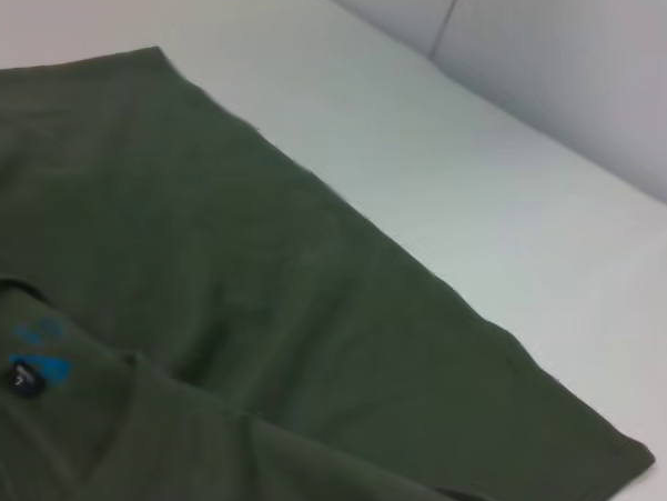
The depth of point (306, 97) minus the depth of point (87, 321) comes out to 12.0in.
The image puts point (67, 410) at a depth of 11.8in.
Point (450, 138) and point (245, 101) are 8.2in apart.
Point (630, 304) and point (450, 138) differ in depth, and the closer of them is point (630, 304).
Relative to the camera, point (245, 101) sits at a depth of 23.6in.
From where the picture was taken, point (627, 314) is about 20.1in away.
